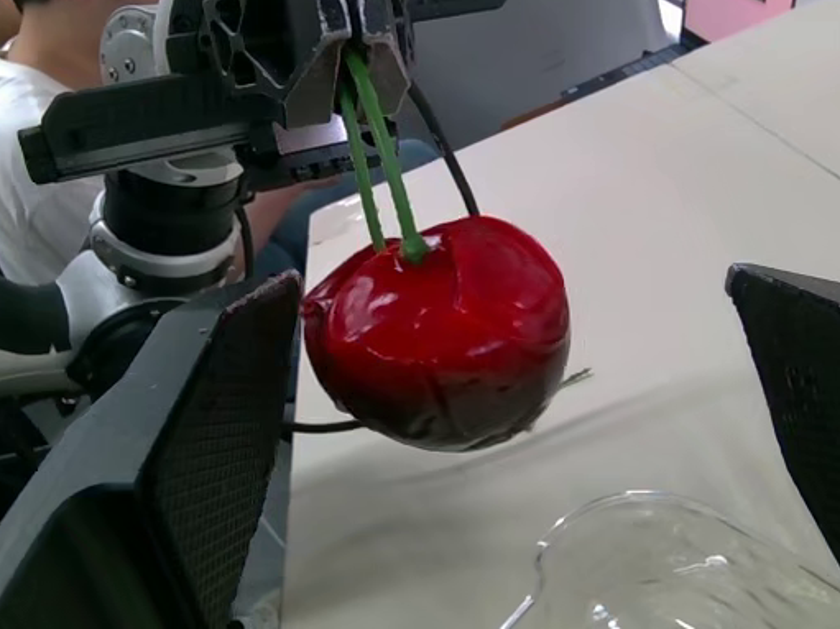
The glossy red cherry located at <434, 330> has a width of 37 millimetres.
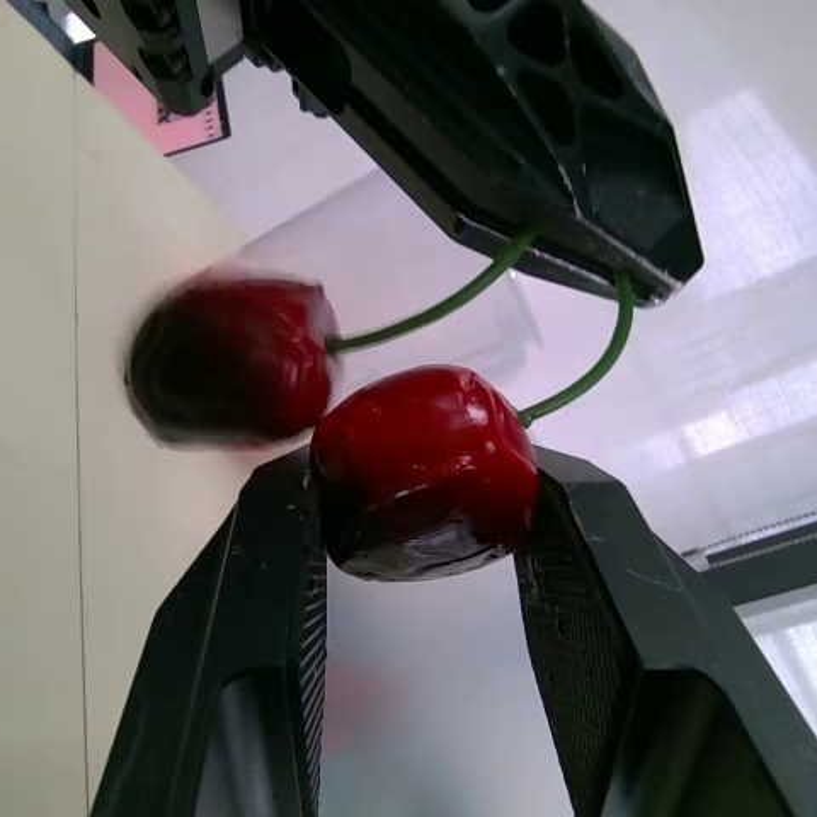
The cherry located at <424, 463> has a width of 28 millimetres.
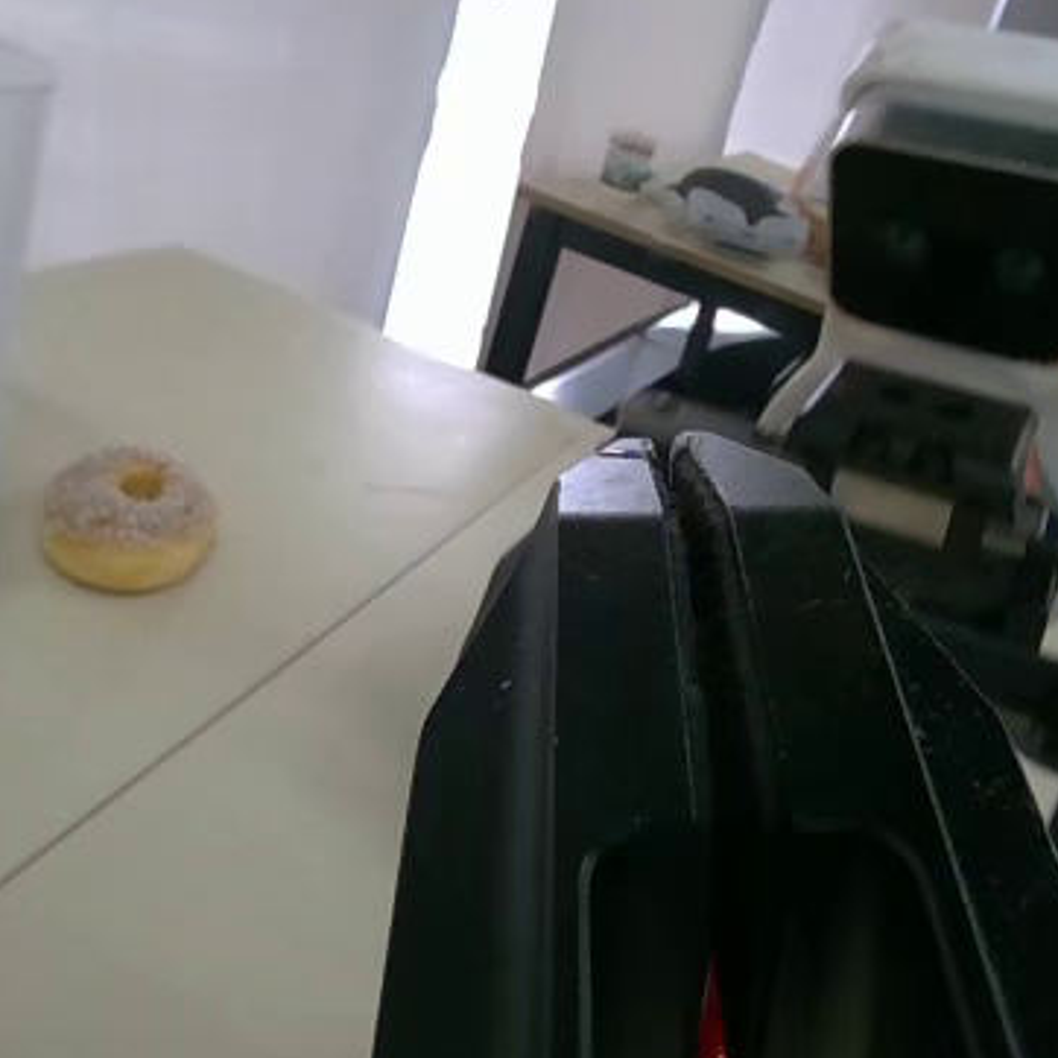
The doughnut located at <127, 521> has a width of 74 millimetres.
